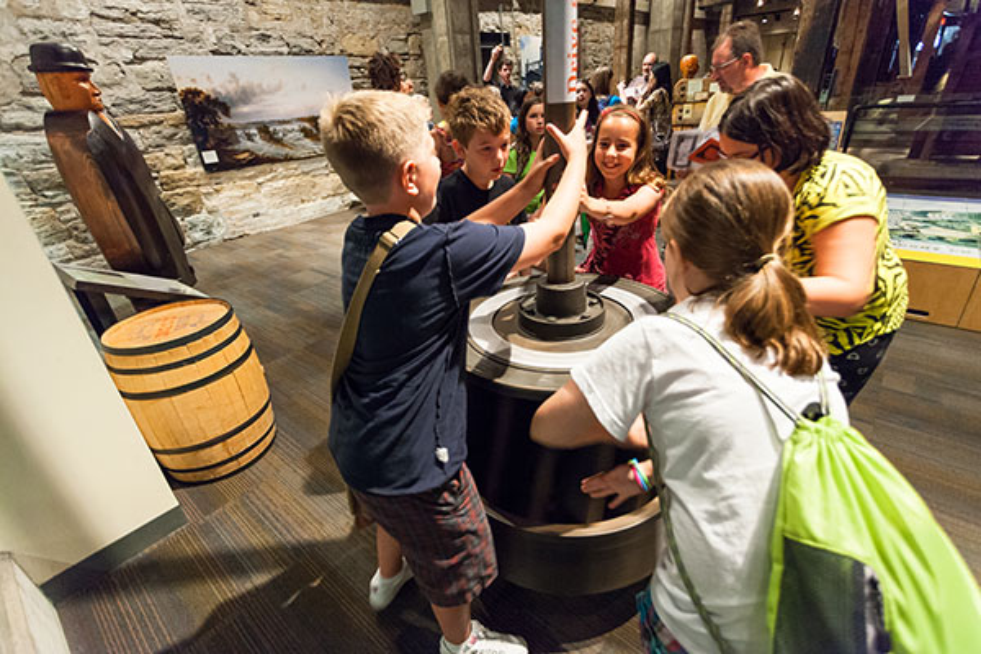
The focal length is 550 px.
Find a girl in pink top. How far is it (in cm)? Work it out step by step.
Location: (623, 200)
Edge pixels: (618, 105), (628, 278)
Apparent size = sqrt((628 - 618)^2 + (278 - 105)^2) = 173 px
Physical size ≈ 63.7 cm
Distance = focal length * physical size / apparent size = 550 * 63.7 / 173 = 202.5 cm
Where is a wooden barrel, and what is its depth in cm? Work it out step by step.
Location: (192, 388)
Edge pixels: (146, 311), (241, 466)
Apparent size = sqrt((241 - 146)^2 + (466 - 311)^2) = 182 px
Physical size ≈ 73.3 cm
Distance = focal length * physical size / apparent size = 550 * 73.3 / 182 = 221.5 cm
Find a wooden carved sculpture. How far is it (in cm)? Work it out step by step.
Location: (105, 170)
Edge pixels: (38, 43), (185, 283)
Apparent size = sqrt((185 - 38)^2 + (283 - 43)^2) = 281 px
Physical size ≈ 146.5 cm
Distance = focal length * physical size / apparent size = 550 * 146.5 / 281 = 286.7 cm
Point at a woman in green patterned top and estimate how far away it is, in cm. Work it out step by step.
Location: (824, 223)
Edge pixels: (765, 79), (880, 360)
Apparent size = sqrt((880 - 765)^2 + (360 - 79)^2) = 304 px
Physical size ≈ 76.3 cm
Distance = focal length * physical size / apparent size = 550 * 76.3 / 304 = 138.0 cm
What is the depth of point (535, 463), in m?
1.430
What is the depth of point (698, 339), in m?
0.974
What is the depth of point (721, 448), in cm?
95.5
